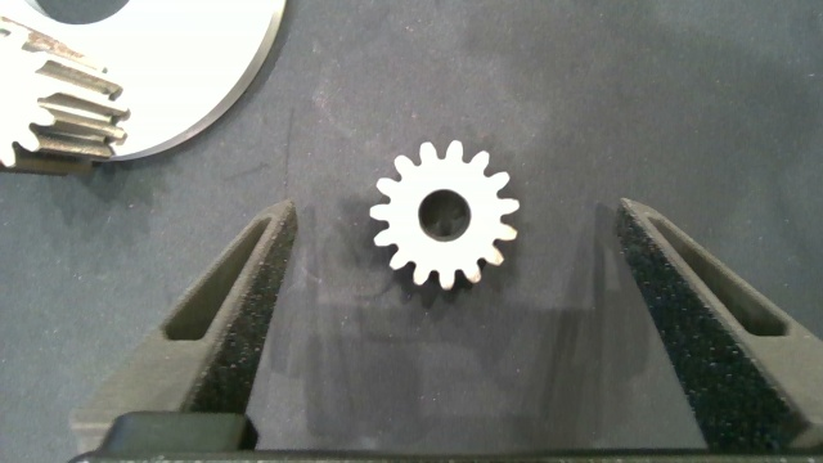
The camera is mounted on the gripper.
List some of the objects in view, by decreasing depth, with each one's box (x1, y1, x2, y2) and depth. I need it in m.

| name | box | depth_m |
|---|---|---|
| silver metal gear | [370, 140, 520, 289] | 0.142 |
| silver metal ring | [0, 0, 285, 161] | 0.138 |
| silver metal gear | [0, 15, 129, 174] | 0.117 |

